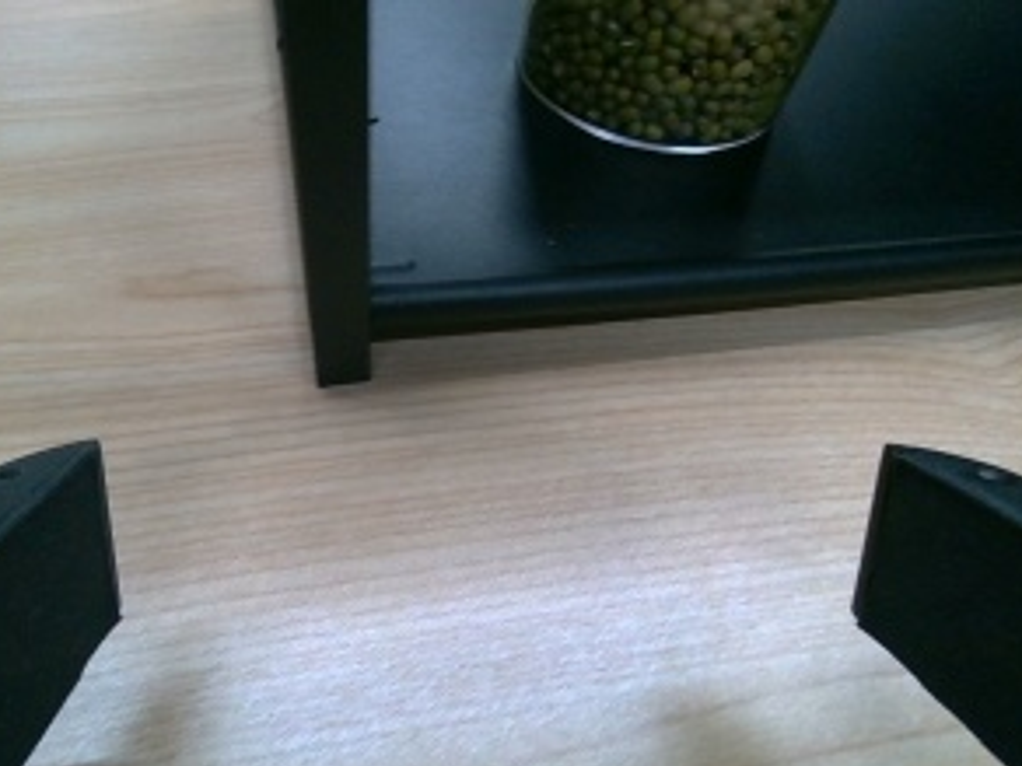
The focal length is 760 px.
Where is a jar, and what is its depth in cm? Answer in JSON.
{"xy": [666, 75], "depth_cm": 15.5}
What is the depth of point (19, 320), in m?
0.144
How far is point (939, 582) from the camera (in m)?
0.077
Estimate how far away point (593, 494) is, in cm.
12.7
